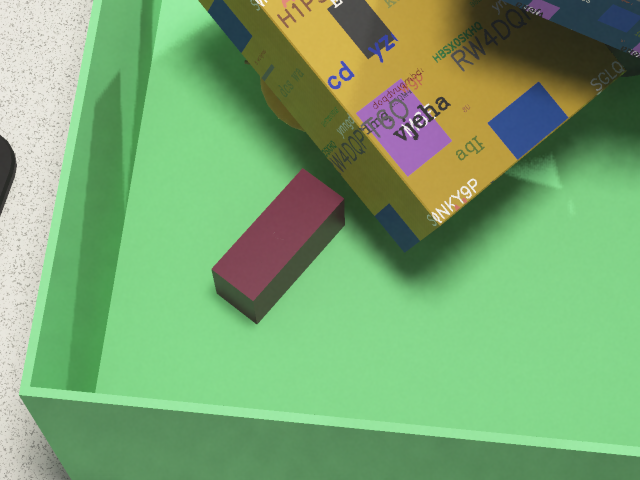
### Less than 0.7 m between the lens and the block near 279,246? (yes/no)
no

### Quick one: depth of the surface at 607,358? Roughly is fine. Tell me briefly.
Estimated at 1.01 m.

### What distance is the surface at 233,17 from the camera at? Roughly is fine. Tell me briefly.
0.96 m or so.

### How much distance separates the camera from the surface at 261,467? Roughly is fine. Tell me briefly.
About 0.91 m.

### From this vantage point, how far off is the surface at 401,223? Roughly is fine. Tell me briefly.
0.96 m from the camera.

### For this image, determine the depth of the surface at 503,304. Roughly is fine. Tell me briefly.
Approximately 1.02 m.

### How far into the scene is the surface at 394,187, counting from the camera? Roughly is fine. Tell me briefly.
Approximately 0.94 m.

